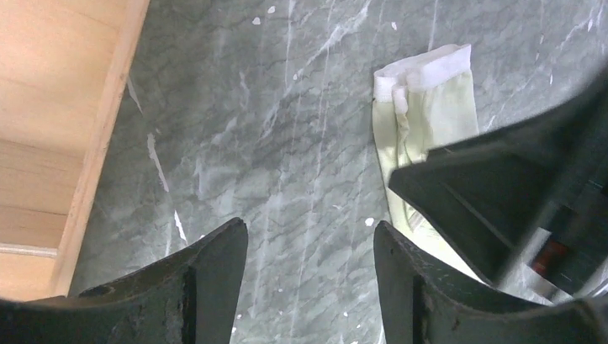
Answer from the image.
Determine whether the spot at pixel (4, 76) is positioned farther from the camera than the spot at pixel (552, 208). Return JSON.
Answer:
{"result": true}
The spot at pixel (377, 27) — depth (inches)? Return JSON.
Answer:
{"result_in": 9.0}
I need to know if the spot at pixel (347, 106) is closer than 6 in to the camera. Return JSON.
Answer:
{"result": false}
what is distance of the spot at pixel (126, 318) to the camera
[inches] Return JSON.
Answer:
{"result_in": 2.4}
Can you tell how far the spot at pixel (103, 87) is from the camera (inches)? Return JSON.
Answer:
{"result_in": 6.5}
